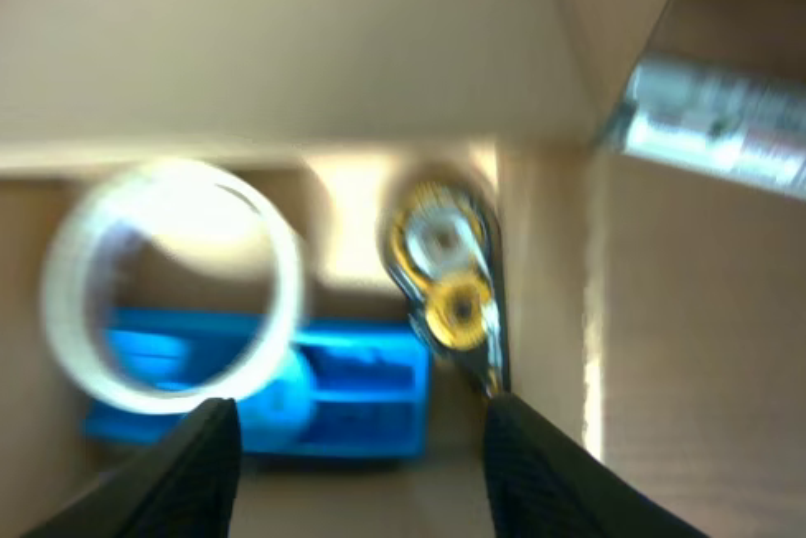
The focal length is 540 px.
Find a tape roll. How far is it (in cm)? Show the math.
Position in the image: (111, 218)
Endpoints: (42, 287), (304, 287)
Span in the image = 304 − 42 = 262 px
Physical span ≈ 9.7 cm
Distance = focal length × physical span / span in the image = 540 × 9.7 / 262 = 20.0 cm
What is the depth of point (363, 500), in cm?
21.0
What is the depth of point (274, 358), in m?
0.195
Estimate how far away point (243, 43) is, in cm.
15.2
